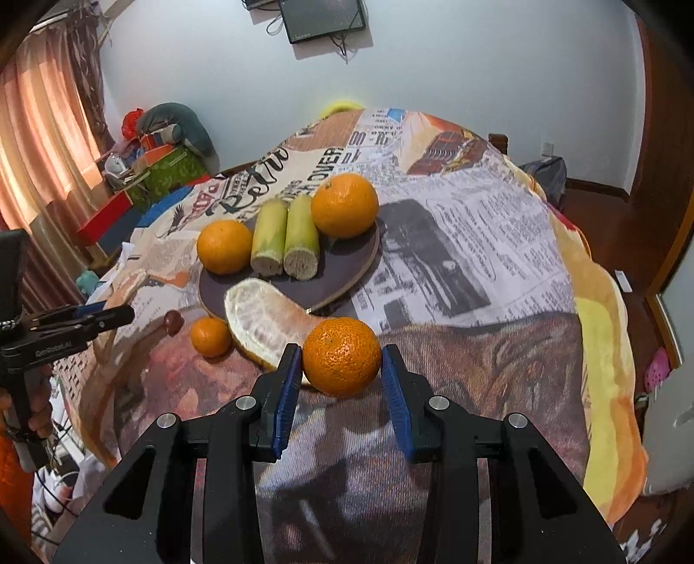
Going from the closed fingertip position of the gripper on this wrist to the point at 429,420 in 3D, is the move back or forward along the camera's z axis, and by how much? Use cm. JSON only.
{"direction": "back", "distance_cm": 5.7}

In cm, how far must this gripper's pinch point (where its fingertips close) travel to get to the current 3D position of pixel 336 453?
5.9

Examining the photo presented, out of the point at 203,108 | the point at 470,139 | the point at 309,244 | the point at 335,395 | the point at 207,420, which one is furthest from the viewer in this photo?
the point at 203,108

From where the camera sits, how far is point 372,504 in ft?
0.36

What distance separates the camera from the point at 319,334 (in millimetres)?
117

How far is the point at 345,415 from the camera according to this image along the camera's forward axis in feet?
0.49

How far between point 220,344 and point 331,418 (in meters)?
0.10

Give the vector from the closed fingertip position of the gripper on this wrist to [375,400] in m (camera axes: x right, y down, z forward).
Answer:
(0.021, 0.033, 0.025)

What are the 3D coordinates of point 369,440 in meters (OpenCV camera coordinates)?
(0.018, 0.088, 0.137)

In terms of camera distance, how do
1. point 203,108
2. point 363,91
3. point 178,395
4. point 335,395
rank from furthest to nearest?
point 203,108 → point 363,91 → point 178,395 → point 335,395

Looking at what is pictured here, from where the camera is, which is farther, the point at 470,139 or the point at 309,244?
the point at 470,139

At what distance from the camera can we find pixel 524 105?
973 millimetres

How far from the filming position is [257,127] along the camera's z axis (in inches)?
53.85

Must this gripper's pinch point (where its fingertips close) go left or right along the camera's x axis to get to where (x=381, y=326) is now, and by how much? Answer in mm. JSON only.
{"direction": "right", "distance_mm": 30}

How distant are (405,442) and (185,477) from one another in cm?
6.6

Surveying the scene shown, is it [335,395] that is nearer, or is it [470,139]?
[335,395]

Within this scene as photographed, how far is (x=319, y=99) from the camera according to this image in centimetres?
121.3

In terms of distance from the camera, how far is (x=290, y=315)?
0.609 feet

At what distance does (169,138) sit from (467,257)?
1.79 metres

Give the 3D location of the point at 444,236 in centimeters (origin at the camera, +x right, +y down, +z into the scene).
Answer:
(10.6, -5.1, 25.1)

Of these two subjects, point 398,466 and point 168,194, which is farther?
point 168,194

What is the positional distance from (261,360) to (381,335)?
0.09m

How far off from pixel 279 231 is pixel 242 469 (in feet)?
0.79

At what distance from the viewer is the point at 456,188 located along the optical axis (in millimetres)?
317

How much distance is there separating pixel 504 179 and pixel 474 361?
0.32 m

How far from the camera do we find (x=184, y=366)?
19.6cm

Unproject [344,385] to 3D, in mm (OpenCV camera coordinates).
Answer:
(2, 41, 109)
